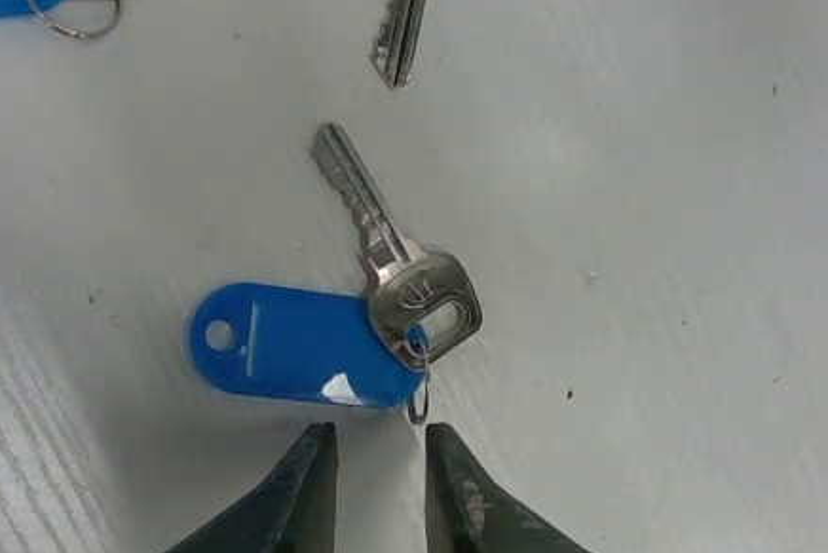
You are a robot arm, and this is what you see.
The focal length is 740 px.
In the camera's image, would moving the blue tag at (261, 341) straight to the left head it toward the key at (418, 284)?

no

If this photo were printed on thin paper and held up to a light, would the blue tag at (261, 341) look to the right or left of the key at (418, 284) when seen from the back?

right

